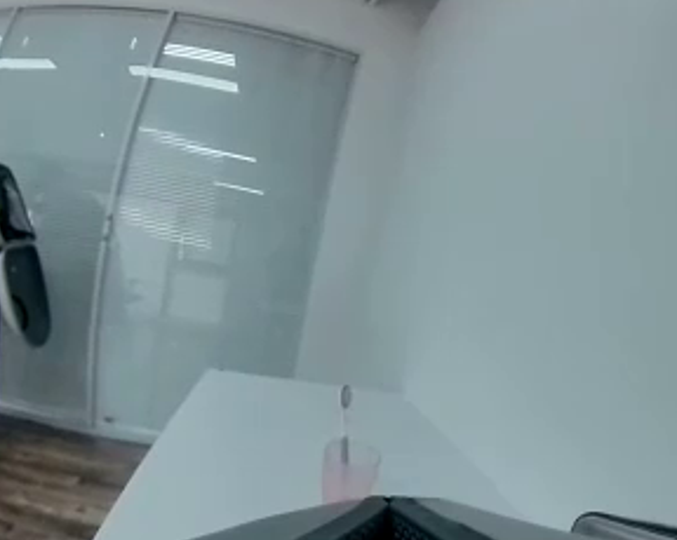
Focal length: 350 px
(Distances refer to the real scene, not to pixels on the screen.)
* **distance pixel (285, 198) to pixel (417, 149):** 0.75 m.
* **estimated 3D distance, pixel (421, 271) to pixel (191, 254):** 1.24 m.
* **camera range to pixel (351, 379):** 1.79 m.
